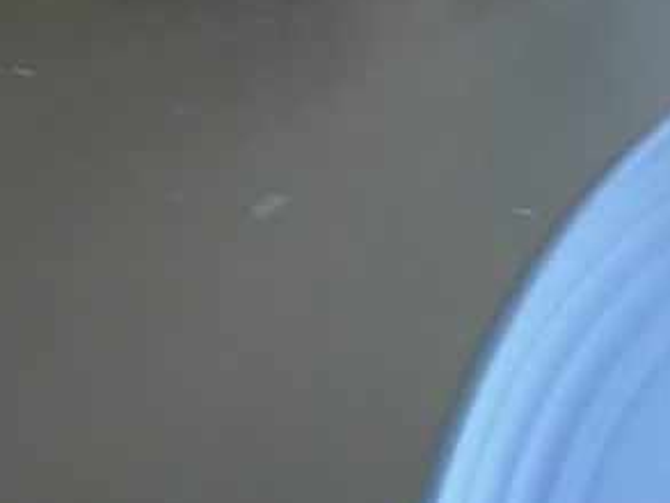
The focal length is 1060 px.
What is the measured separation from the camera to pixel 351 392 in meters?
0.271

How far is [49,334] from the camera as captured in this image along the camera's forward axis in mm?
254

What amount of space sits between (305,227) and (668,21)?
0.117m

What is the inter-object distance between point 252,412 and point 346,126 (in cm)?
7.5

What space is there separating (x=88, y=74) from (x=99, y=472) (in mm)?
96

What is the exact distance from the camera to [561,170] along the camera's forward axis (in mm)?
284

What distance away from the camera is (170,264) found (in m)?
0.261

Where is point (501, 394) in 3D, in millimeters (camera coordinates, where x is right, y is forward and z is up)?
(27, 174, -23)

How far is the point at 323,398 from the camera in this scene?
27.0 centimetres

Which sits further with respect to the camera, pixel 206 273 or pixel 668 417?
pixel 206 273

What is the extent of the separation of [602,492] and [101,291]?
0.129 meters

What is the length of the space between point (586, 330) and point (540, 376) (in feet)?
0.038

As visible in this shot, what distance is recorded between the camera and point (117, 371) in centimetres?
25.8

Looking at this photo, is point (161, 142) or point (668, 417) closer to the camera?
point (668, 417)

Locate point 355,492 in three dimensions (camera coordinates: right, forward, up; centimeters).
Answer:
(0.5, 27.1, -6.0)

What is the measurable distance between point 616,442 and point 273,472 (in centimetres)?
10.5

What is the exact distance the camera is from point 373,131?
27.2 centimetres

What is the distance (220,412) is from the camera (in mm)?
263

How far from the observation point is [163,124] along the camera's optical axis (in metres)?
0.260

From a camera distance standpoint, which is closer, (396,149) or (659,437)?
(659,437)

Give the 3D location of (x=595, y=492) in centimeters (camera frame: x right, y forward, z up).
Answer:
(4.4, 18.4, -4.0)
